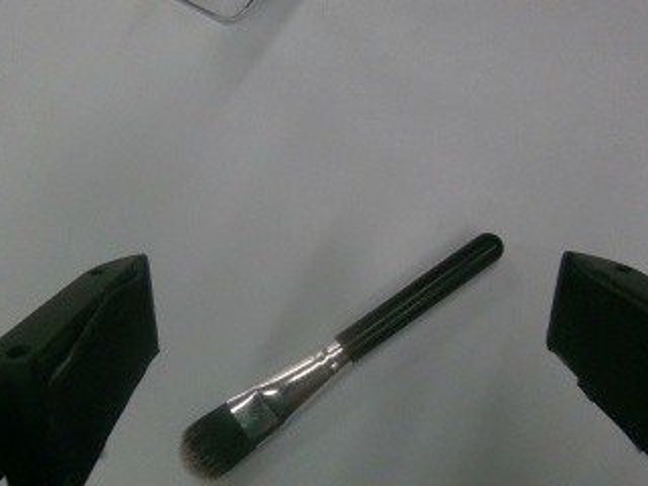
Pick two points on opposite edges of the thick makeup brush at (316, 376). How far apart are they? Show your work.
Real size ≈ 14.3 cm
Endpoints: (185, 464), (501, 253)
Apparent size = √((501 − 185)² + (464 − 253)²) = 380 px
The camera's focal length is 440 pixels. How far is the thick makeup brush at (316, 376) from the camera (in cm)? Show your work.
Depth = focal length × real size ÷ apparent size = 440 × 14.3 ÷ 380 = 16.6 cm
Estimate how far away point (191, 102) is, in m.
0.202
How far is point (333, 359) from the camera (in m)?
0.167
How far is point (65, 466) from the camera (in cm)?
6.4
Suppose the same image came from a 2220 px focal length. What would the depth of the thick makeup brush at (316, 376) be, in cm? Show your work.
Depth = focal length × real size ÷ apparent size = 2220 × 14.3 ÷ 380 = 83.5 cm
